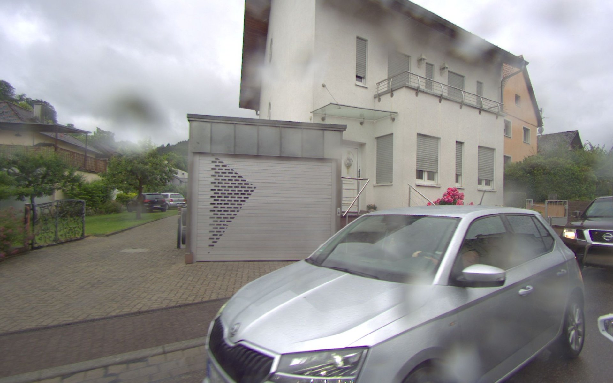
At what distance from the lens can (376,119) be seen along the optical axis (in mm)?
9997

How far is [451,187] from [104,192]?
74.5ft

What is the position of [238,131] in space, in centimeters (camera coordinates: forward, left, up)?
(727, 162, 139)

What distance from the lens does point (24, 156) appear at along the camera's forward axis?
44.9ft

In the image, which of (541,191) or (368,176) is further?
(541,191)

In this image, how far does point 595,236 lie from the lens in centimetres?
628

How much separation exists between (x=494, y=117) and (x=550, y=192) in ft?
25.2

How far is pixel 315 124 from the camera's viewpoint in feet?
25.0

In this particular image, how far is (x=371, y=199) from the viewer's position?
32.6 ft

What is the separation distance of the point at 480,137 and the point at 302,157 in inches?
285

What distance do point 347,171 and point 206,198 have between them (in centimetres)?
451

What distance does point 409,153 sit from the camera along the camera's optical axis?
30.3 ft

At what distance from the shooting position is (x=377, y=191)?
9.80 meters

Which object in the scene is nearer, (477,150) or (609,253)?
(609,253)

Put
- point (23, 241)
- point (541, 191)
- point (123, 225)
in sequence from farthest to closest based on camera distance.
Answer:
point (541, 191), point (123, 225), point (23, 241)

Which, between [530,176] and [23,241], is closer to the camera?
[23,241]

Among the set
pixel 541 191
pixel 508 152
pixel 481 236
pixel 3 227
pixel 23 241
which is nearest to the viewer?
pixel 481 236

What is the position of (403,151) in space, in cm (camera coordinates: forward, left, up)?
(908, -272, 118)

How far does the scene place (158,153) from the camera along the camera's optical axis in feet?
57.9

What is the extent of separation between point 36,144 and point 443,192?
18.7 m

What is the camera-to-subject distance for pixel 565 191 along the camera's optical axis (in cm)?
1630

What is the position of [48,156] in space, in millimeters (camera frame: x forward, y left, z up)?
(14165, 11719, 1607)

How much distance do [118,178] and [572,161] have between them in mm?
25406
